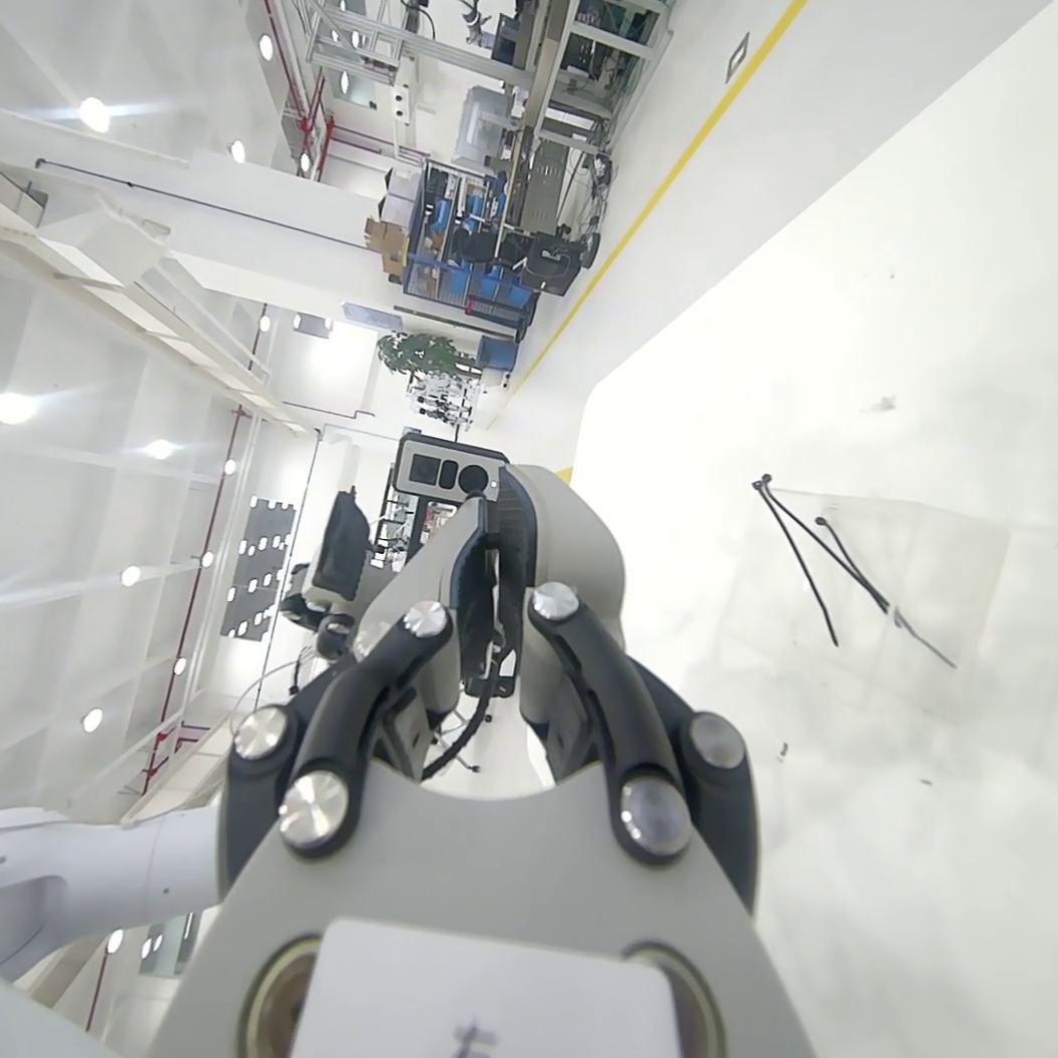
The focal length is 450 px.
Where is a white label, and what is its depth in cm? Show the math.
Pixel: (390, 990)
Opposite edges: (310, 988), (669, 988)
Span in pixels = 669 - 310 = 359 px
Real span ≈ 3.6 cm
Depth = focal length · real span / span in pixels = 450 · 3.6 / 359 = 4.5 cm
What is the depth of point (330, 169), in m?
6.191
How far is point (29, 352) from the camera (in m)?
4.020
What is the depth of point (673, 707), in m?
0.076
